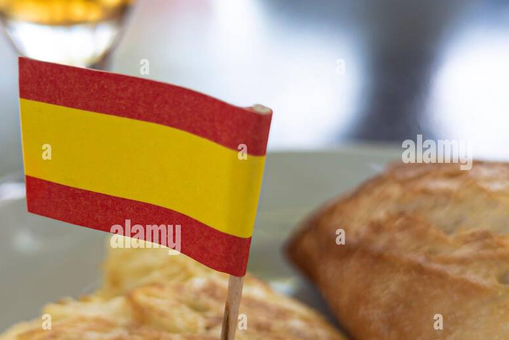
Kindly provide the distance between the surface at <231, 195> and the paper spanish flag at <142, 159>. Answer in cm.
~1.6 centimetres.
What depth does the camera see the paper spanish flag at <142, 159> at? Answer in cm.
~18.3 centimetres.
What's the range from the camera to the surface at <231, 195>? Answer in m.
~0.175 metres.
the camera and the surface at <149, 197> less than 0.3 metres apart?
Yes.
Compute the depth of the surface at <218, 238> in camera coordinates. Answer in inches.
~7.1 inches.
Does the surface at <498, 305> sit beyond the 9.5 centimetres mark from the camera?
Yes.
